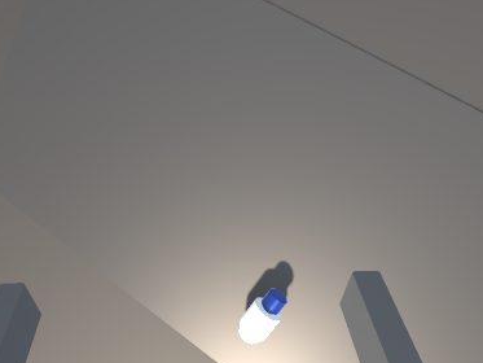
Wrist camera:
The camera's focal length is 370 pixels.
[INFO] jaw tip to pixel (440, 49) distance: 191 mm
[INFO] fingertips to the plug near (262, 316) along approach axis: 55 mm
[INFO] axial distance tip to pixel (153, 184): 138 mm
